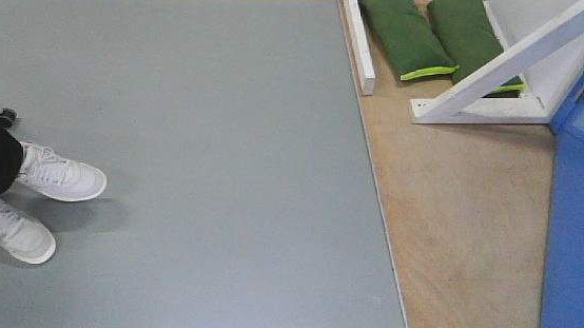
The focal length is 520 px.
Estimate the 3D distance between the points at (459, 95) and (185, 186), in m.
0.86
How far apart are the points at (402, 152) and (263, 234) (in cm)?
50.2
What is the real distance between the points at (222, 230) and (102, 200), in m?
0.36
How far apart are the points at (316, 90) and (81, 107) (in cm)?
79.1
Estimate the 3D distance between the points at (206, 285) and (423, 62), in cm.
100.9
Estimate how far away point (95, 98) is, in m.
1.75
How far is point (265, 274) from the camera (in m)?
1.35
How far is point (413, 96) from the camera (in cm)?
170.4
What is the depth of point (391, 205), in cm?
145.4
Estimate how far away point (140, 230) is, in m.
1.44
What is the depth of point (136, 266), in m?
1.37
